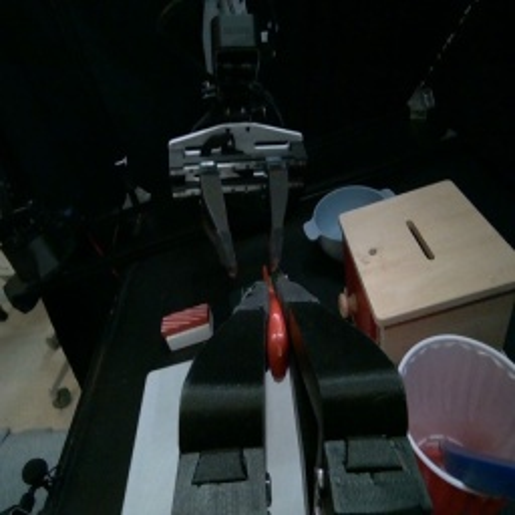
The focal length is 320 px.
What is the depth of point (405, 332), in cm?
32.6
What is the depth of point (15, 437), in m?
0.57
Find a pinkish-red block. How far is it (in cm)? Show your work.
Location: (186, 328)
Opposite edges: (162, 335), (211, 319)
Size in pixels = √((211 - 162)² + (335 - 319)²) = 52 px
Physical size ≈ 8.3 cm
Depth = focal length · physical size / size in pixels = 320 · 8.3 / 52 = 51.1 cm
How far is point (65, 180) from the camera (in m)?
0.67
